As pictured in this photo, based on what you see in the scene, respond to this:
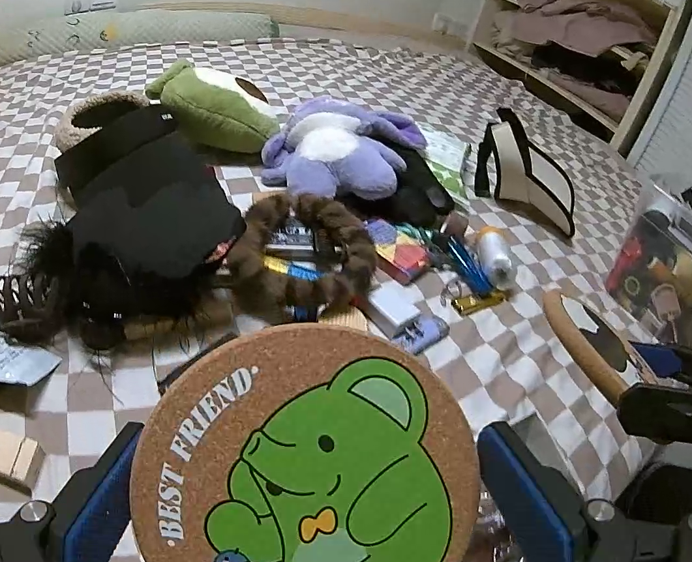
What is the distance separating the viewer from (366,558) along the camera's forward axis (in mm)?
86

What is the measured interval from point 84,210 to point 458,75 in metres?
1.26

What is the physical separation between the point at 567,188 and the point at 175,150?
0.65 m

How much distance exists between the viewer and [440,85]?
3.515 ft

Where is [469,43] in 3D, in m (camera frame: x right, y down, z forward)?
(0.567, -1.070, 1.514)

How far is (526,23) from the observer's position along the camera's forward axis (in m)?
1.23

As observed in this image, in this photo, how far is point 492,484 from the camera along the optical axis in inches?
3.70

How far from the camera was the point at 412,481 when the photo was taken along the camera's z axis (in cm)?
9.5

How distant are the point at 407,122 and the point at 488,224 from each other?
19.3 centimetres

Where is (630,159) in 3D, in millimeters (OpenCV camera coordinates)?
(964, -428, 1061)

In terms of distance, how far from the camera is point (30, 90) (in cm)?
60.6

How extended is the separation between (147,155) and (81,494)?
1.322 ft

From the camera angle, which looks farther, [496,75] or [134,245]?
[496,75]

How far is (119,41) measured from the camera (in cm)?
84.5

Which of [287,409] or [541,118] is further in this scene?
[541,118]

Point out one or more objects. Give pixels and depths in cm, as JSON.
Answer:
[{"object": "green bear", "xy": [304, 480], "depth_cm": 8.9}, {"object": "green avocado plush", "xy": [213, 105], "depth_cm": 46.9}, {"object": "purple plush toy", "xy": [337, 154], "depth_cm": 47.3}, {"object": "black garment", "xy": [148, 207], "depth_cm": 33.0}]

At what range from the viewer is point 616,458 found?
0.32 m

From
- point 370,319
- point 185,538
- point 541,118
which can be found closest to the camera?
point 185,538
